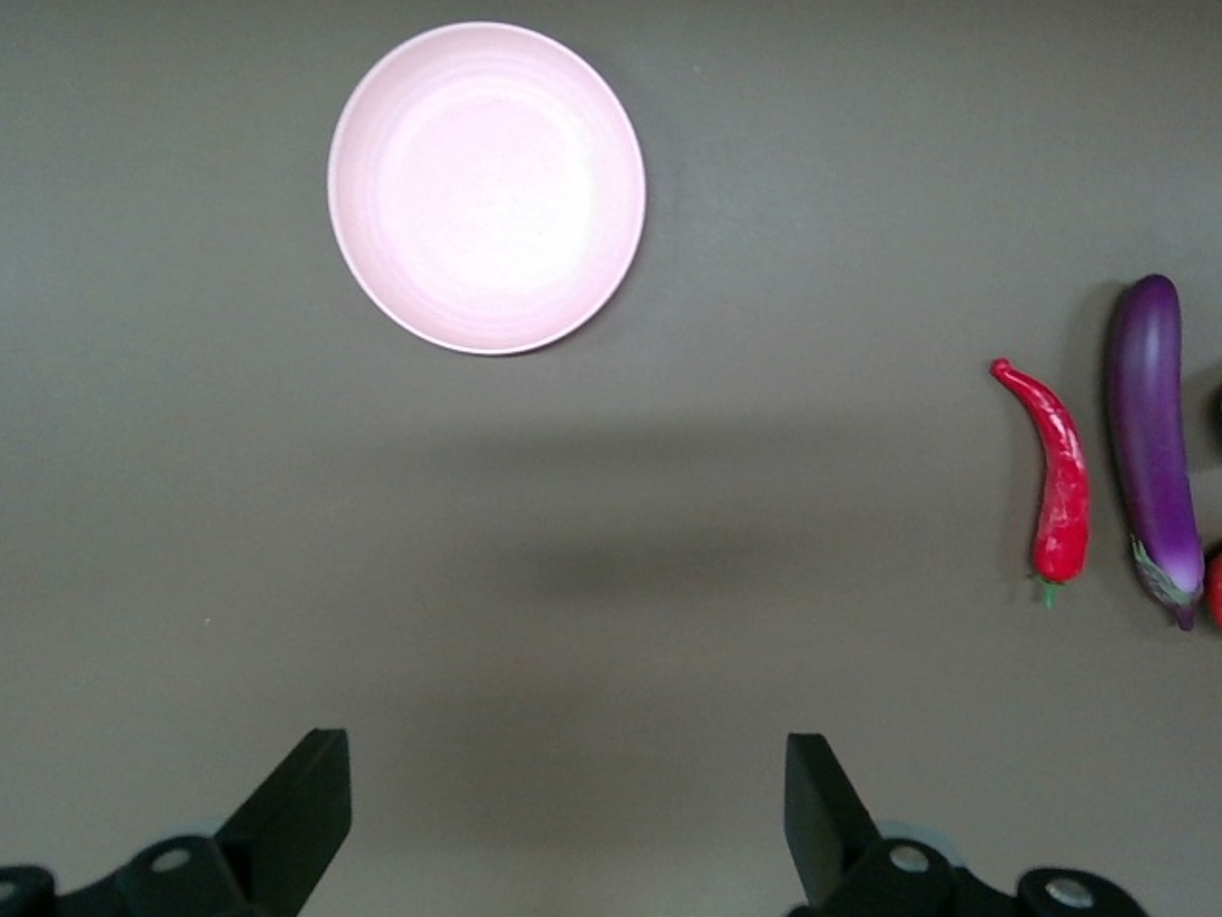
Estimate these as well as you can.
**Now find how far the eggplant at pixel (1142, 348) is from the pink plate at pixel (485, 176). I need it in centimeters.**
Straight line: 43.6 cm.

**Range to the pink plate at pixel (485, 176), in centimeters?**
Looks like 47.4 cm.

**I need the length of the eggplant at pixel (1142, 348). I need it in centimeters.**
It's about 23.1 cm long.

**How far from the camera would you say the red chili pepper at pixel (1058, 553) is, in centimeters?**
Around 50.7 cm.

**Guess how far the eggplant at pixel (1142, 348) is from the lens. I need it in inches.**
Close to 18.5 in.

